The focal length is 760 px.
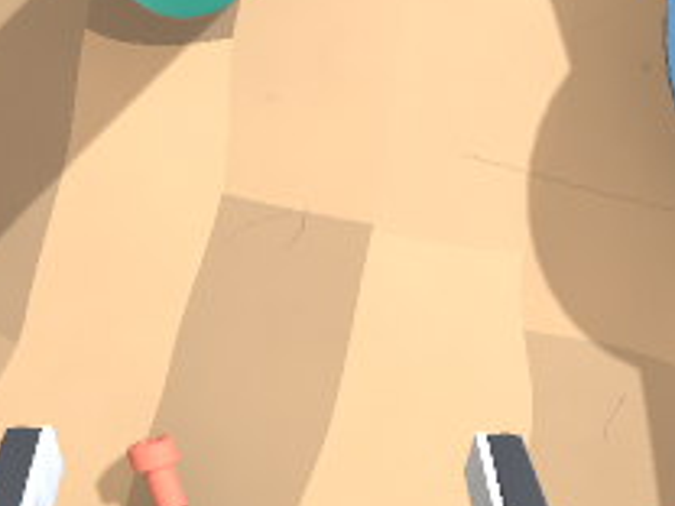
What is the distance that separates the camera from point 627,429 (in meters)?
0.18

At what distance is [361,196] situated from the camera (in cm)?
18.4

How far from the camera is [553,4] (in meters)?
0.18

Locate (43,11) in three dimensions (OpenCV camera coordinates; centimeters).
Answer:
(-8.1, -6.5, 19.1)

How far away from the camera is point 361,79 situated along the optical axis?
0.18m

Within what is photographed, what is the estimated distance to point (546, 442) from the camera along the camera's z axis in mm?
181

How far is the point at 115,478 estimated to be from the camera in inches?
7.66

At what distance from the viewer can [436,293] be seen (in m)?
0.18

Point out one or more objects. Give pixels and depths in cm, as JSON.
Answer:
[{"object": "bolt", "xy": [170, 497], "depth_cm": 18.3}]

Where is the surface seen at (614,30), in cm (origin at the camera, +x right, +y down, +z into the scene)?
(7.0, -5.2, 17.4)

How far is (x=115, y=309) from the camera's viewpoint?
19.2 centimetres
